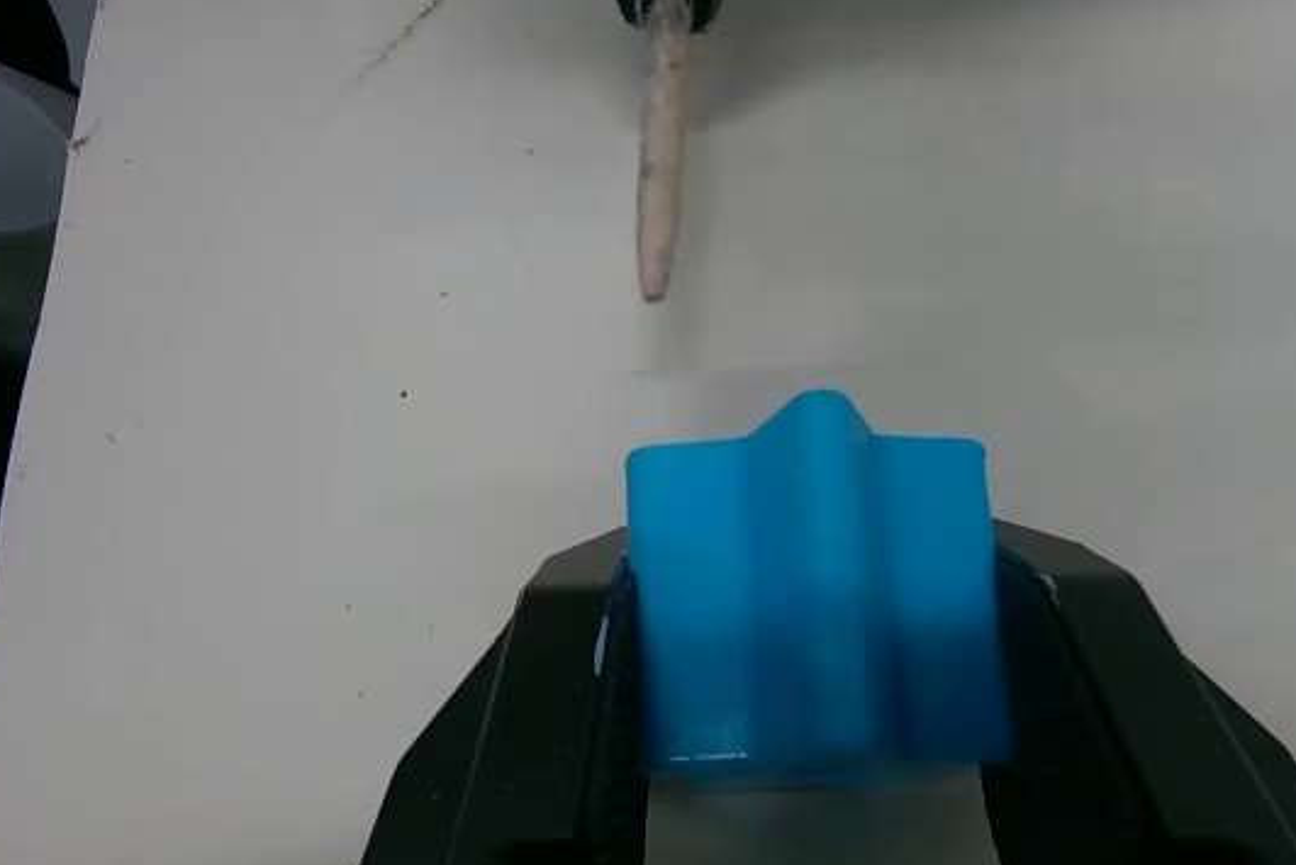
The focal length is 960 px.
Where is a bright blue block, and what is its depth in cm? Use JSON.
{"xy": [814, 605], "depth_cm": 7.3}
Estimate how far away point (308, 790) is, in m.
0.094
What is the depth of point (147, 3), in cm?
13.6
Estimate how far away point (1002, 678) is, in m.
0.077
